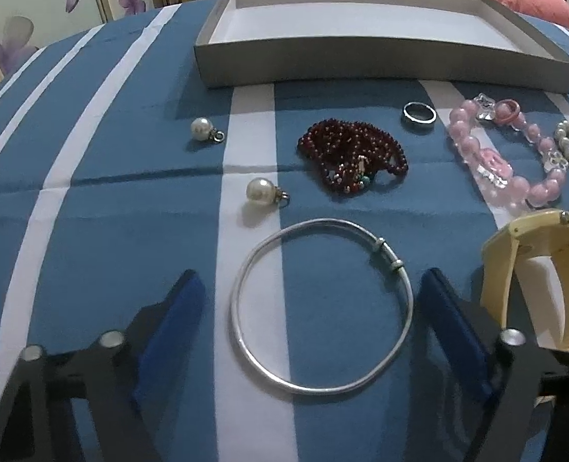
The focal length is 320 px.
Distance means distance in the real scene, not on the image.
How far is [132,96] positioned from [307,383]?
0.22 metres

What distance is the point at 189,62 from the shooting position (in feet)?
0.75

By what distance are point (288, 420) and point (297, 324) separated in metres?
0.04

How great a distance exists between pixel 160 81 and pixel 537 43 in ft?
1.21

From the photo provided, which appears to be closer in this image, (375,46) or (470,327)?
(470,327)

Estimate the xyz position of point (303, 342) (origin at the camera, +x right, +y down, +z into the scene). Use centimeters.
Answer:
(0.6, 4.1, 11.1)

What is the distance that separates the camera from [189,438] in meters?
0.09

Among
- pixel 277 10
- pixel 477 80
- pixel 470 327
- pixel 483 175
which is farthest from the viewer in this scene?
pixel 277 10

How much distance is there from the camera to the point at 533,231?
88mm

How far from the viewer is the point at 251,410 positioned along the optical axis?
0.324 feet

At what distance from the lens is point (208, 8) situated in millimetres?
310

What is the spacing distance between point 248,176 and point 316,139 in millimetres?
40

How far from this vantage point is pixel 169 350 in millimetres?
87

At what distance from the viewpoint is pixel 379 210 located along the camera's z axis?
0.14 meters

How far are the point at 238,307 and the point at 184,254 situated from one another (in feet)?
0.11

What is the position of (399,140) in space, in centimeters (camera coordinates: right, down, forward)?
(6.3, -4.9, 16.1)

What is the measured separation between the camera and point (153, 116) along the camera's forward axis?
19.1cm

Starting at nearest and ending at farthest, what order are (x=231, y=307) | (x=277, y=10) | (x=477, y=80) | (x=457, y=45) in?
(x=231, y=307) → (x=457, y=45) → (x=477, y=80) → (x=277, y=10)

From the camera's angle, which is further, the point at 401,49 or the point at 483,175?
the point at 401,49

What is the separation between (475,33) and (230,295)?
34.7cm

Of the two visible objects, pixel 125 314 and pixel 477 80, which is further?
pixel 477 80

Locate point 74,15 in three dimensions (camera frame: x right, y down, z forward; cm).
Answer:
(-89.1, -82.1, 84.5)

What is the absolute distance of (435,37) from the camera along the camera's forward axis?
0.23m
